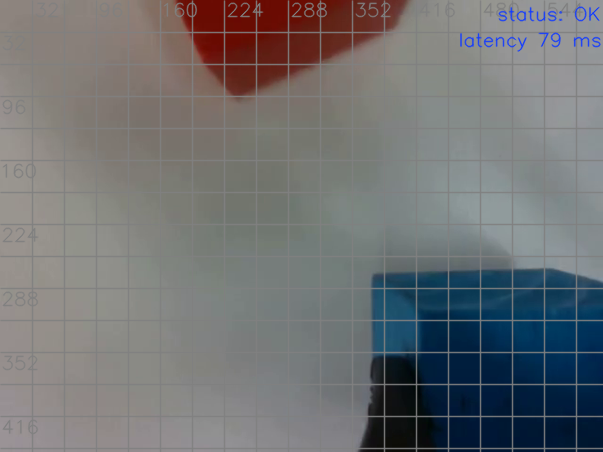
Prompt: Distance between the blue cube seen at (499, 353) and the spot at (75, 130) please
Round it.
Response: About 13 centimetres, straight-line.

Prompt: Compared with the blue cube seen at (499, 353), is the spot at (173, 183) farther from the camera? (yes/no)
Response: yes

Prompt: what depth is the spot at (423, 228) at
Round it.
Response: 17 centimetres.

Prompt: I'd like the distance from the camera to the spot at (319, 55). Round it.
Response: Roughly 16 centimetres from the viewpoint.

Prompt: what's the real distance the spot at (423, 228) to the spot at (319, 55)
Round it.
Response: Looks like 6 centimetres.

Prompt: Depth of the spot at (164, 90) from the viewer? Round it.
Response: Looks like 16 centimetres.

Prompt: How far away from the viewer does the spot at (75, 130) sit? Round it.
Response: Looks like 16 centimetres.

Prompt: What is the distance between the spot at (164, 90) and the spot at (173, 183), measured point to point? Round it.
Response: Straight line: 3 centimetres.

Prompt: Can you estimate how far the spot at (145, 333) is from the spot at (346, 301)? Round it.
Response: Somewhere around 6 centimetres.

